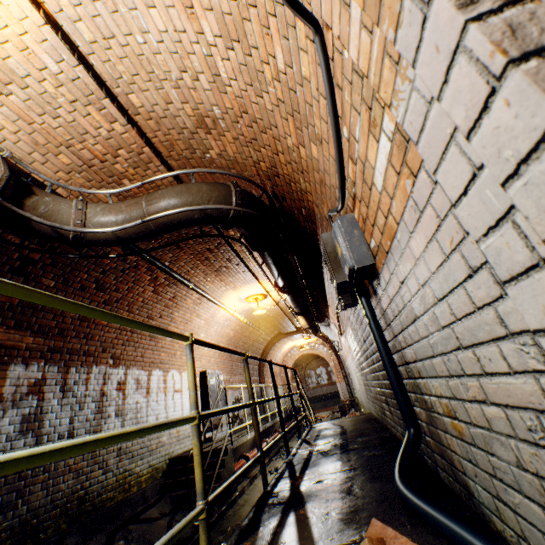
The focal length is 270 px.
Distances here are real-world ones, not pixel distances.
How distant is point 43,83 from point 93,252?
2.50 m

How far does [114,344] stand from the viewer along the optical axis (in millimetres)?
5316

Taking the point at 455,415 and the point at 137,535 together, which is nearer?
the point at 455,415

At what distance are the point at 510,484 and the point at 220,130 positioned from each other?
338 cm

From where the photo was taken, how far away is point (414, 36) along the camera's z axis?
1.53ft

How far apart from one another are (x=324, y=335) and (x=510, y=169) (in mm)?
14797

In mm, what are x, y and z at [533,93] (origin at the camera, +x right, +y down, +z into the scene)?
(286, -196, 298)

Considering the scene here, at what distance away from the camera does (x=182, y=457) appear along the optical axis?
6051 mm

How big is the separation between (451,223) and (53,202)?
3.24m

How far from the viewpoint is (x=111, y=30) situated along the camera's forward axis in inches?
90.0

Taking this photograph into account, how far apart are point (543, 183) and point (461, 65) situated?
21cm

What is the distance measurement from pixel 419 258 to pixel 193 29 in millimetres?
2331

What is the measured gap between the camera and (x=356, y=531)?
4.75 feet

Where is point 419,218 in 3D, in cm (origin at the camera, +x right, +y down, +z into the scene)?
(54, -20, 100)

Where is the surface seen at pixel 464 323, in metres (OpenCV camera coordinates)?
(0.65, 0.17, 0.93)

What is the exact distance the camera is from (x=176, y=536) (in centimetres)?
125

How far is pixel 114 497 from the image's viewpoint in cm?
455

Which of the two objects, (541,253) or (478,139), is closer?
(478,139)

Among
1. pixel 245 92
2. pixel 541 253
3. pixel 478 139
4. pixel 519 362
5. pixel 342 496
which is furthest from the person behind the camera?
pixel 245 92

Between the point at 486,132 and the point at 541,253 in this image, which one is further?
the point at 541,253

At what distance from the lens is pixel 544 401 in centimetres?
67

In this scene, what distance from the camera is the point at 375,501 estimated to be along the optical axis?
68.6 inches

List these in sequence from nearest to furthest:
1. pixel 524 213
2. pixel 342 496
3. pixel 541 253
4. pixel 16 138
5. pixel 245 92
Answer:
pixel 524 213 < pixel 541 253 < pixel 342 496 < pixel 245 92 < pixel 16 138
